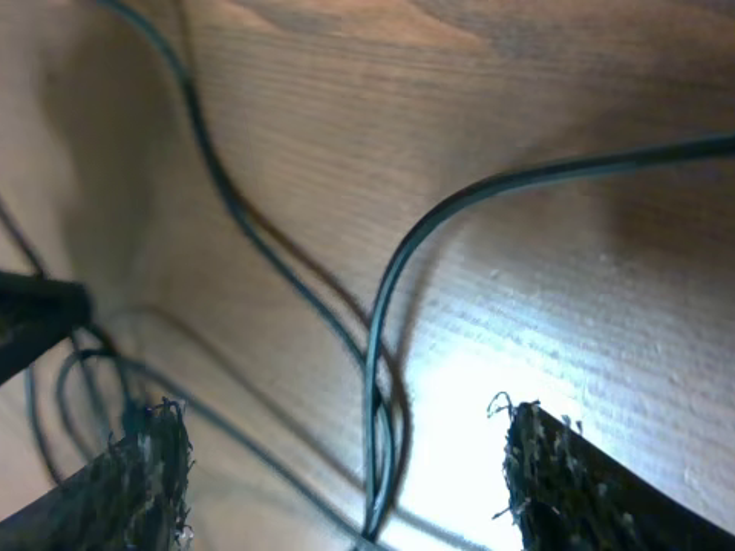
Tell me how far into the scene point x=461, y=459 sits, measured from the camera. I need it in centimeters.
~17.0 centimeters

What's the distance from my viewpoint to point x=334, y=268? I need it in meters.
~0.187 meters

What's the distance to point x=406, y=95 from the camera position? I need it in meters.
~0.167 meters

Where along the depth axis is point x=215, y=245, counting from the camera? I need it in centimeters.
~21.5 centimeters

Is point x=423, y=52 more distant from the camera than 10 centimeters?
yes

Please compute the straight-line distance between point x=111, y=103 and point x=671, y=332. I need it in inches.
~10.0 inches

